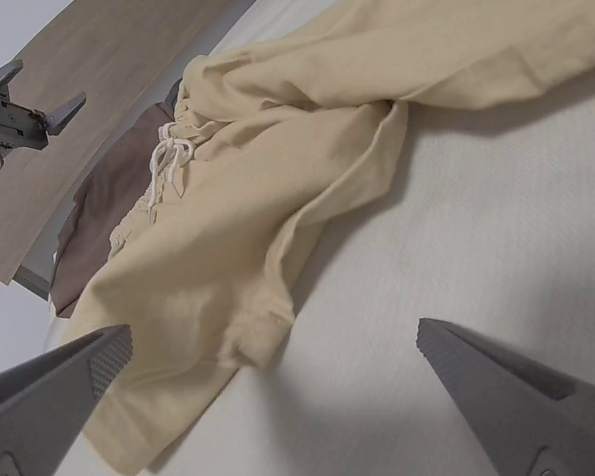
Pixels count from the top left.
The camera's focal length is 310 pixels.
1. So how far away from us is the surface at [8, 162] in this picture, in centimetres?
approximately 63.9 centimetres
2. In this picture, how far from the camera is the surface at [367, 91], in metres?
approximately 0.121 metres
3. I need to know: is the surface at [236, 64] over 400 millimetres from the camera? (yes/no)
no
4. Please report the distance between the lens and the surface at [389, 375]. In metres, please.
approximately 0.092 metres
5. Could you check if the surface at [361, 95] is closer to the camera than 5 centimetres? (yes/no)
no
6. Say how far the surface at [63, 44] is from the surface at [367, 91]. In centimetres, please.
approximately 104.2 centimetres
